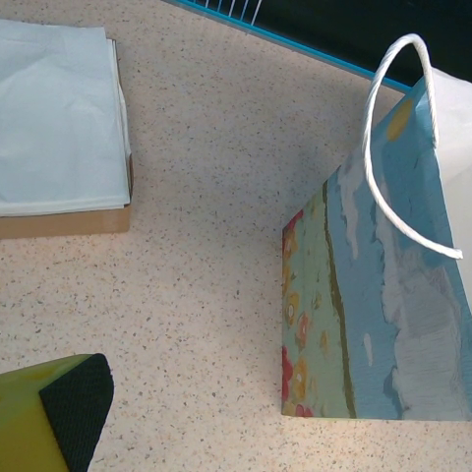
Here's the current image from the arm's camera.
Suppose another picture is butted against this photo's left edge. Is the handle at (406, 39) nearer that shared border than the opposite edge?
no
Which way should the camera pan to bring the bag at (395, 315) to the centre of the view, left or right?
right
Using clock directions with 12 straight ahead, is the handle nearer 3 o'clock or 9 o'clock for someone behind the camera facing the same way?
3 o'clock
